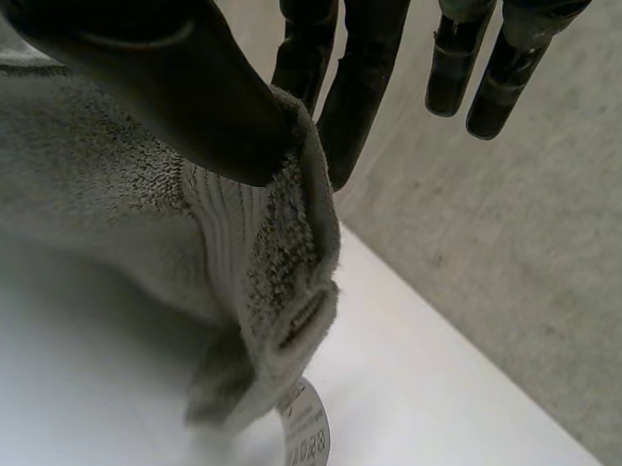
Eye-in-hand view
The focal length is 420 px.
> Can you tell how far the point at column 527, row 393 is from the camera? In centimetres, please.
66.9 cm
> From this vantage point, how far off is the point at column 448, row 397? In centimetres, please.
59.0 cm
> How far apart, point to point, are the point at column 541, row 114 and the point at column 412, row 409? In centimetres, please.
46.8 cm
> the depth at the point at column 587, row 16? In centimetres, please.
57.1 cm
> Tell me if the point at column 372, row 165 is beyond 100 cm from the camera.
no
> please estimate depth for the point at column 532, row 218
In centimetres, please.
63.8 cm
